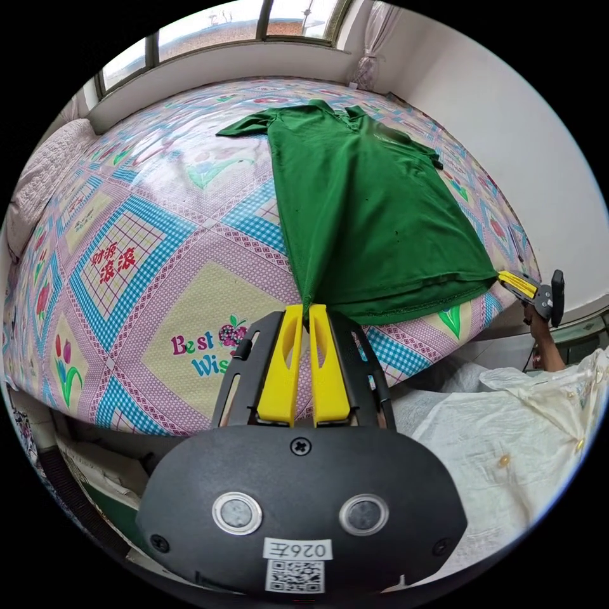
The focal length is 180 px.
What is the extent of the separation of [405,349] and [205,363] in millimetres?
249

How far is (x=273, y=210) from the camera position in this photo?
22.3 cm

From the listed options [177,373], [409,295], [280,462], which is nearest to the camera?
[280,462]

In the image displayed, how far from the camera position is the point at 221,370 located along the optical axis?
17.2 centimetres

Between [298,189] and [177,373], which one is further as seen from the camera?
[298,189]

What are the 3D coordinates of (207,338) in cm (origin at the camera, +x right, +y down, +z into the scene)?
(-11.2, 3.2, 17.8)

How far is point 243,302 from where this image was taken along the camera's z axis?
19.1 centimetres

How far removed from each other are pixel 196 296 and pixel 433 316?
336 mm

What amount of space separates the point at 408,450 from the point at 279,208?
268mm

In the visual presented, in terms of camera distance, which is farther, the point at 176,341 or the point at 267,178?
the point at 267,178

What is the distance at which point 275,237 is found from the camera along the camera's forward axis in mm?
214

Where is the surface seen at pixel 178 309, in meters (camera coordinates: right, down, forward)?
(-0.153, 0.001, 0.178)

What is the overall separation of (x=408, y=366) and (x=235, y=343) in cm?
22.0

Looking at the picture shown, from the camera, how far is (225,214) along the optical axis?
0.702ft

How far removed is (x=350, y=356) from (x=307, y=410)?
128mm

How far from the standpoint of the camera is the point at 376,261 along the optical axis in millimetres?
220

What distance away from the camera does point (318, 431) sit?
0.165ft

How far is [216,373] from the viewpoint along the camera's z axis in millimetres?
170

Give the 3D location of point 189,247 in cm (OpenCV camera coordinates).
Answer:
(-15.4, -8.2, 19.6)

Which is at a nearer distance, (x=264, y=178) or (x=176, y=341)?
(x=176, y=341)

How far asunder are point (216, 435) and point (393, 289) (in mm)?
235

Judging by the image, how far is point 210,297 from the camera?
18.7 cm

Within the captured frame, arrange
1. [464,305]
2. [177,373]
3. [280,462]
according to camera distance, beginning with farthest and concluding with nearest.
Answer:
[464,305] > [177,373] > [280,462]
